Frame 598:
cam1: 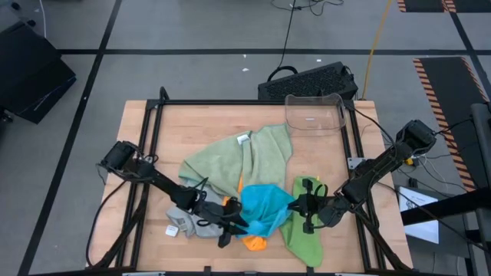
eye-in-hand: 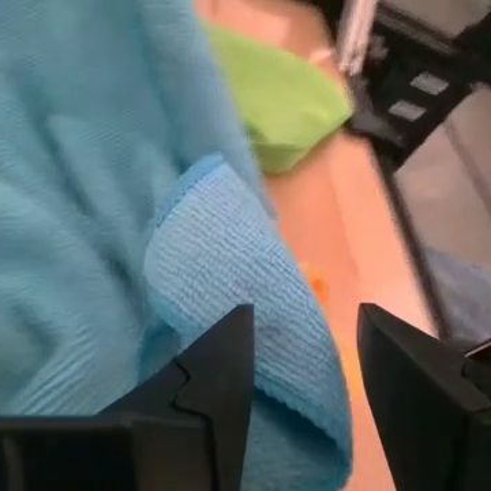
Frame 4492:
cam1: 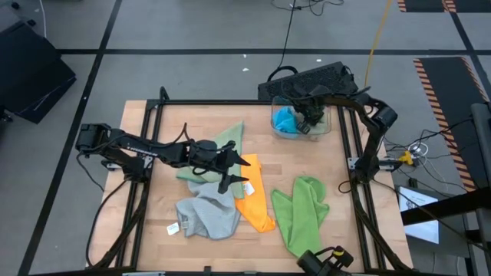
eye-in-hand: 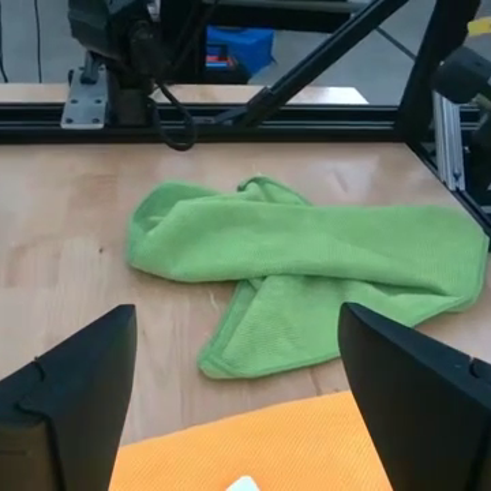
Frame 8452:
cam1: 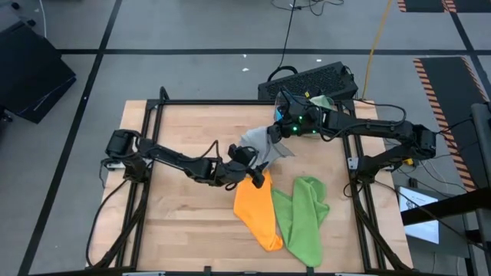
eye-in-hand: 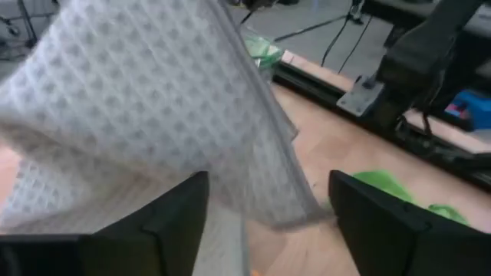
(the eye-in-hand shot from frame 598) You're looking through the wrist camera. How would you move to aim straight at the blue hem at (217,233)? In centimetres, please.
left by 2.4 cm / up by 1.8 cm
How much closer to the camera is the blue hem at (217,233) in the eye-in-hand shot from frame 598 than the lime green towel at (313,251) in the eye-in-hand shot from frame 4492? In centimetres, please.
25.5 cm
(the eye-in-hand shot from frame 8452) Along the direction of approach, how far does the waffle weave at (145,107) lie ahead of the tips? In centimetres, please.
approximately 0.6 cm
